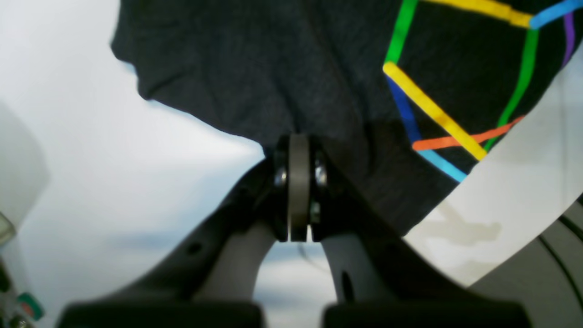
In terms of depth, which comes first from the camera: the surface at (236, 19) or the surface at (141, 185)?
the surface at (236, 19)

What is the direct line distance between the surface at (141, 185) and the surface at (236, 19), in cm?
16.8 cm

Compare the depth of the surface at (501, 97) and the surface at (434, 184); which is closer to the camera?
the surface at (501, 97)

Taking the surface at (315, 28) as the closer one, how much farther is the surface at (184, 128), in cm?
4.8 cm

How much distance separates the camera from the surface at (566, 94), in cm?
14.0 cm

